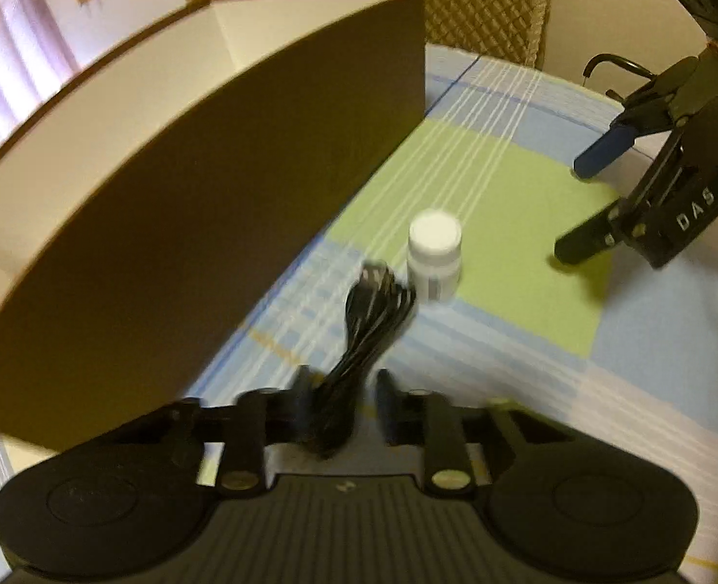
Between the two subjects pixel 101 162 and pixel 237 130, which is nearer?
pixel 237 130

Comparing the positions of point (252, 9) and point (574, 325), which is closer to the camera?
point (574, 325)

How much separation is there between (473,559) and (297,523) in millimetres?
28

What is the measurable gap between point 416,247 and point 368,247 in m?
0.07

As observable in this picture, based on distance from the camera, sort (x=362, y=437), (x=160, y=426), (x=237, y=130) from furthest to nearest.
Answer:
1. (x=362, y=437)
2. (x=237, y=130)
3. (x=160, y=426)

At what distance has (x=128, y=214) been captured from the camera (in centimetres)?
11.0

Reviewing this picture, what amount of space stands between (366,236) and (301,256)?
0.141ft

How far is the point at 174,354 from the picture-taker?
0.17 meters

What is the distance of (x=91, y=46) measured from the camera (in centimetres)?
67.0

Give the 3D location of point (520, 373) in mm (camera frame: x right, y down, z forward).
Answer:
(84, 42, 172)

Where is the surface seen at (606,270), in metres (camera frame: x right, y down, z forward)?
(0.161, -0.014, 0.195)

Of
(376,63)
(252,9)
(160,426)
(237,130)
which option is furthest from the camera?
(252,9)

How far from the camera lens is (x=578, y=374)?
166 millimetres

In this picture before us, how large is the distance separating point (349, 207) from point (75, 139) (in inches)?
10.44

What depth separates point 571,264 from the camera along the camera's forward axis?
18.8cm

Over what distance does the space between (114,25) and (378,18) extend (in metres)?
0.89

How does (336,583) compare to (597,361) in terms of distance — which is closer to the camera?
(336,583)

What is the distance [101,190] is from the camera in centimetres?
9.6

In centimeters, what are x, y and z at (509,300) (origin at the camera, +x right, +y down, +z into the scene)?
(8.6, 0.5, 19.5)

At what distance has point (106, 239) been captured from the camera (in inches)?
4.20

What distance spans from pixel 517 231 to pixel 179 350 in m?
0.21

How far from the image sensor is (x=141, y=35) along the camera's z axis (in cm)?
23.2

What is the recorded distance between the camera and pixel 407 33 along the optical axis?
0.19 m
